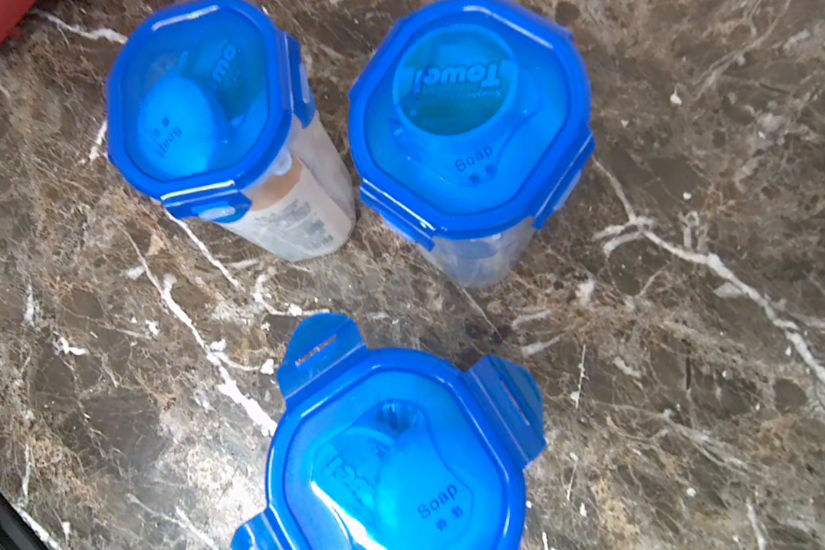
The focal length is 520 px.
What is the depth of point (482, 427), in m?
0.17
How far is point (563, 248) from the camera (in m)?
0.31
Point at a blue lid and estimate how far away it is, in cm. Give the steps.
Pixel: (405, 445)
Opposite edges: (268, 456), (523, 525)
Size in pixels = √((523 − 268)² + (525 − 456)²) = 264 px
Actual size ≈ 8.6 cm
Depth = focal length × actual size / size in pixels = 520 × 8.6 / 264 = 16.9 cm
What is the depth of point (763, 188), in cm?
29.3
